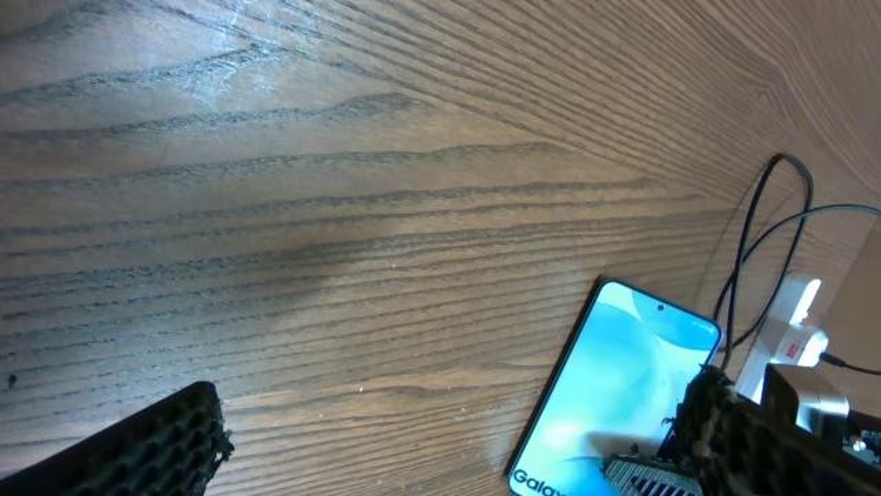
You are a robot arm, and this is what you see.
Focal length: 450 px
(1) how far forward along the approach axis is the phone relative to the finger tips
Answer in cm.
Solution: 15.6
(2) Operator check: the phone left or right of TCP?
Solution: right
